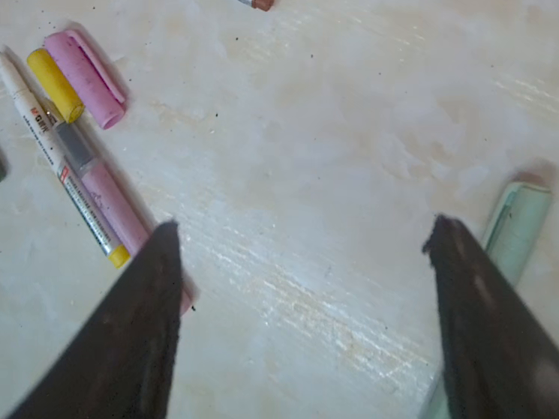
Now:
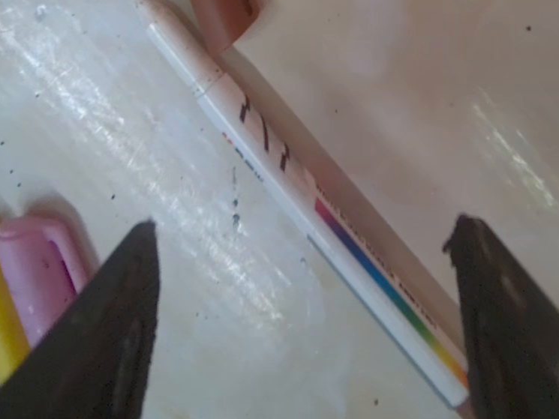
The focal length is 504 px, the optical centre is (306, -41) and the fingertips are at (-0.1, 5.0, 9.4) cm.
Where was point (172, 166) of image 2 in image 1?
out of view
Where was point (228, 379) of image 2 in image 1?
[170, 69]
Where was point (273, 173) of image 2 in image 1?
out of view
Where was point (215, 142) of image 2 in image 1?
out of view
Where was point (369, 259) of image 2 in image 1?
out of view
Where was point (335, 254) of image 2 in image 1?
out of view
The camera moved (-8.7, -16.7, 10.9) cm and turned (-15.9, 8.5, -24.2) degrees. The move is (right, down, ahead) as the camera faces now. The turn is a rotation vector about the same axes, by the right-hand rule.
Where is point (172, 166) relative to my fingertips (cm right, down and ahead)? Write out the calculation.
Same point in image 1: out of view, so can't triangulate
Estimated depth ≈ 13.6 cm
Right of the camera ≈ -3.6 cm
Down from the camera ≈ 5.2 cm
From the fingertips = (right, down, depth) − fingertips = (-3.6, 5.2, 13.6) − (-0.1, 5.0, 9.4) = (-3.5, 0.2, 4.2) cm
If I closed now, would that point be between the fingertips? no
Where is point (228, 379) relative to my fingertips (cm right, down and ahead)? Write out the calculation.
Same point in image 1: (170, 69)
Lens distortion: small
Corrected for the turn = (170, 69) rotated by (15.9, -8.5, 24.2) degrees = (83, -151)
Disparity in y = -151 − 379 = -530 px
Pixels from centre = -151 − (-41) = -110 px
Depth = (focal length × move down − pixels from centre × move ahead) / disparity = (504 × (-16.7) − (-110) × 10.9) / (-530) = (-8416.8 − (-1199)) / (-530) = -7217.8 / (-530) = 13.6 cm
Right of the camera ≈ -2.1 cm
Down from the camera ≈ 10.7 cm
From the fingertips = (right, down, depth) − fingertips = (-2.1, 10.7, 13.6) − (-0.1, 5.0, 9.4) = (-2.0, 5.7, 4.2) cm
If I closed now, would that point be between the fingertips? no
